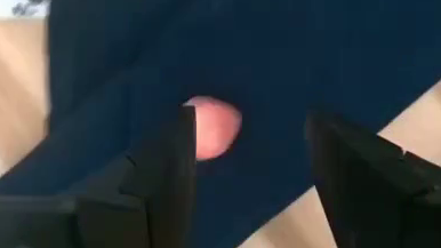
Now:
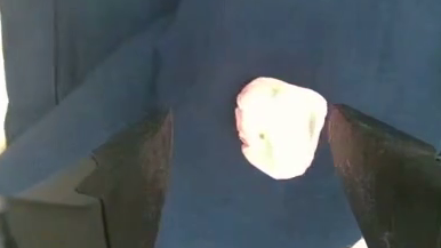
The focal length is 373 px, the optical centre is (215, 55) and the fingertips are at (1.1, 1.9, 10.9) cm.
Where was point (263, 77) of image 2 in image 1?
[198, 95]
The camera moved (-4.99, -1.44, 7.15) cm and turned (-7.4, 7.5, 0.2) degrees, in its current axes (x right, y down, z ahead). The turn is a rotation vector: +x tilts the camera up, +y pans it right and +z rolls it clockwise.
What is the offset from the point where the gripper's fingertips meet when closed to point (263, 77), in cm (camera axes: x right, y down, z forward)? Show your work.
Same point in image 1: (198, 95)
Lens distortion: small
Without the rotation = (198, 95) rotated by (7.4, -7.5, -0.2) degrees = (149, 47)
Shift in x = 149 - 263 = -114 px
Pixels from centre = 149 - 215 = -66 px
Depth = (focal length × move right - pixels from centre × move ahead) / shift = (373 × (-4.99) - (-66) × 7.15) / (-114) = (-1861.27 - (-471.9)) / (-114) = -1389.37 / (-114) = 12.2 cm
Right of the camera = (x - centre x) × depth / focal length = (263 - 215) × 12.2 / 373 = 1.6 cm
Down from the camera = (y - centre y) × depth / focal length = (77 - 55) × 12.2 / 373 = 0.7 cm
From the fingertips = (right, down, depth) - fingertips = (1.6, 0.7, 12.2) - (1.1, 1.9, 10.9) = (0.5, -1.2, 1.3) cm
Between the fingers? no
